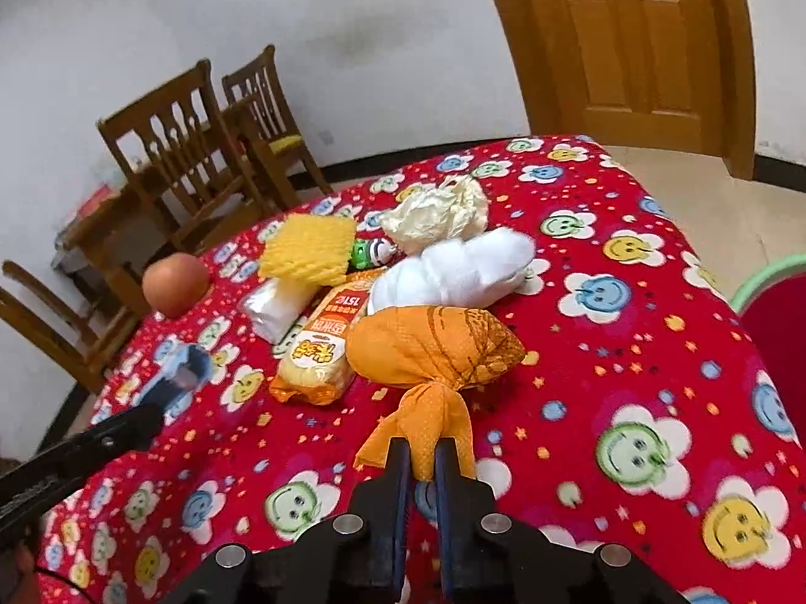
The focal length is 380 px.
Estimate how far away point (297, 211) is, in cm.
40.3
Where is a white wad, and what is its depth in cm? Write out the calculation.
Location: (452, 273)
Edges: (369, 296), (533, 258)
Apparent span = √((533 − 369)² + (296 − 258)²) = 168 px
Real span ≈ 8.2 cm
Distance from the camera = focal length × real span ÷ apparent span = 380 × 8.2 ÷ 168 = 18.5 cm
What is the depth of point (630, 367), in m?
0.148
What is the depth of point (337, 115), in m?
1.706
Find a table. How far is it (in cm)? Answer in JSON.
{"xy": [650, 372], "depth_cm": 14.2}
